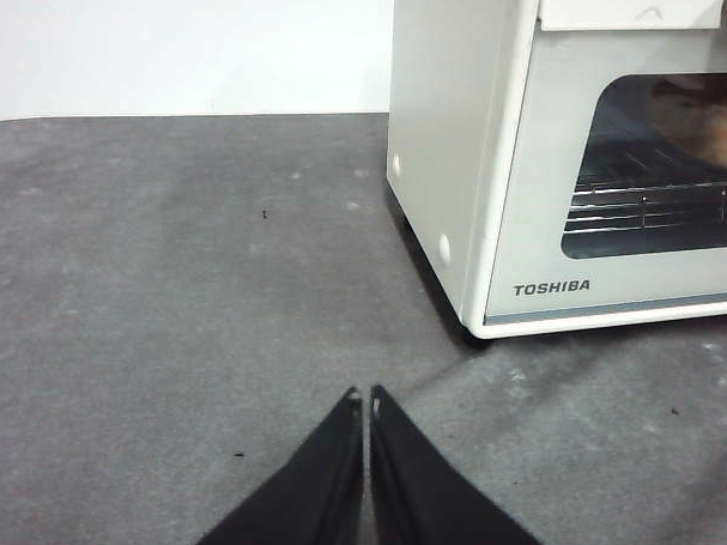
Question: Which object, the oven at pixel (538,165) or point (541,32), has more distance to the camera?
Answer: oven at pixel (538,165)

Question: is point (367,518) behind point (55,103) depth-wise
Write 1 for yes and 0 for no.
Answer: 0

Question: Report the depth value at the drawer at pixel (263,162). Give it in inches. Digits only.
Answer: not found

